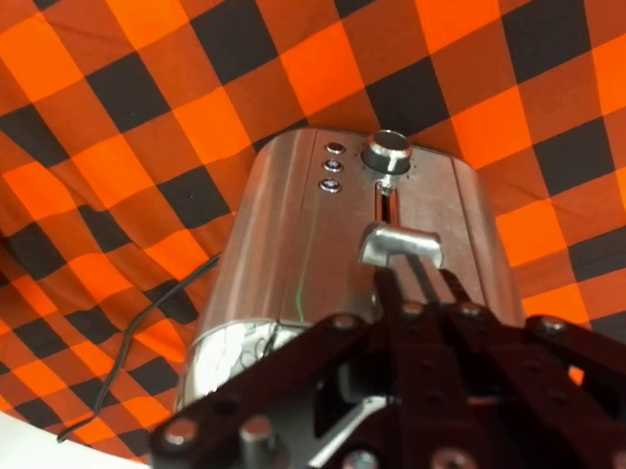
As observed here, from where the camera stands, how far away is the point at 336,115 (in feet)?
0.981

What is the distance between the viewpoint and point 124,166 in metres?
0.335

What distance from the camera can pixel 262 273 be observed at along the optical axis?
0.609ft

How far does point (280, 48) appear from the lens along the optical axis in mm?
283

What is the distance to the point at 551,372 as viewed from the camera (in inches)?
3.74

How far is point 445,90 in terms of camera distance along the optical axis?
0.282 meters

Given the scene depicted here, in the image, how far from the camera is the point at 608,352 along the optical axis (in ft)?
0.357

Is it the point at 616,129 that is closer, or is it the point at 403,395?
the point at 403,395

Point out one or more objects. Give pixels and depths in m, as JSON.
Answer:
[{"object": "lever", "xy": [400, 240], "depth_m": 0.176}, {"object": "round knob", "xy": [388, 152], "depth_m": 0.247}]

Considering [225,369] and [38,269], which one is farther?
[38,269]

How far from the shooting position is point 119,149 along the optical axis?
1.078 ft

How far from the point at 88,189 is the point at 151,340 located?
0.502ft

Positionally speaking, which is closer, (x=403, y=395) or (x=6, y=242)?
(x=403, y=395)

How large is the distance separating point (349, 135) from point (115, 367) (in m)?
0.327

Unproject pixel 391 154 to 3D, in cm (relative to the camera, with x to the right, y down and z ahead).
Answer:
(4.1, -4.1, 24.7)

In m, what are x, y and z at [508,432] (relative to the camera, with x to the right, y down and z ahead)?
(0.036, 0.037, 0.088)

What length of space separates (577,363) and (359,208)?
126mm

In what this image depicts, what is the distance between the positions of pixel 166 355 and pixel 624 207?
384 millimetres
